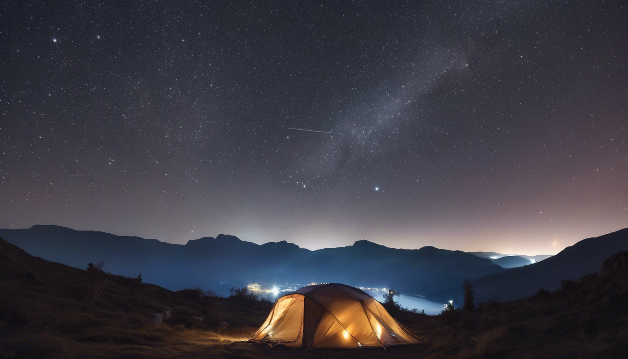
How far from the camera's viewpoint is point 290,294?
1377 centimetres

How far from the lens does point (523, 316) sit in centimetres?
1257

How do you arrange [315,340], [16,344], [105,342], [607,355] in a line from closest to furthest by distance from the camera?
1. [607,355]
2. [16,344]
3. [105,342]
4. [315,340]

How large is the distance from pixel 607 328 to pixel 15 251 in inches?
1133

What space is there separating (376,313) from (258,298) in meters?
23.0

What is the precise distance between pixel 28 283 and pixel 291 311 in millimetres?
12487

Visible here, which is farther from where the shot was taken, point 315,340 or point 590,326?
point 315,340

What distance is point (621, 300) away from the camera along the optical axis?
870 centimetres

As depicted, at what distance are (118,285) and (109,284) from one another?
1.19m

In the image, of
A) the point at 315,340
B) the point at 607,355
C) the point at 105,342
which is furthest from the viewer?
the point at 315,340

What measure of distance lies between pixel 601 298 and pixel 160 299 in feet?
81.0

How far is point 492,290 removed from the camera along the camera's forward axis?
223ft

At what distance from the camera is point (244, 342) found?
12.5m

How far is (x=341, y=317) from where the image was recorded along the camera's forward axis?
39.7 feet

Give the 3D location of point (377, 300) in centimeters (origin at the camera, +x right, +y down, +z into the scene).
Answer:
(298, 570, 1351)

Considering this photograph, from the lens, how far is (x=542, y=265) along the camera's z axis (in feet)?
230

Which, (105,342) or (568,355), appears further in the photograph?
(105,342)

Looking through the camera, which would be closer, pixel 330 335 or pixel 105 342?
pixel 105 342

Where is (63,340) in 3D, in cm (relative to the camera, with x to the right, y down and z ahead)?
(-676, 435, 776)

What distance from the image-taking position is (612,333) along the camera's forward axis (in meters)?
6.79

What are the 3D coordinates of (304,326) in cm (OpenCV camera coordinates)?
(-40, 621, 1209)

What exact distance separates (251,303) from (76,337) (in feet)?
71.7

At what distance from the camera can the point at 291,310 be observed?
13.1 metres
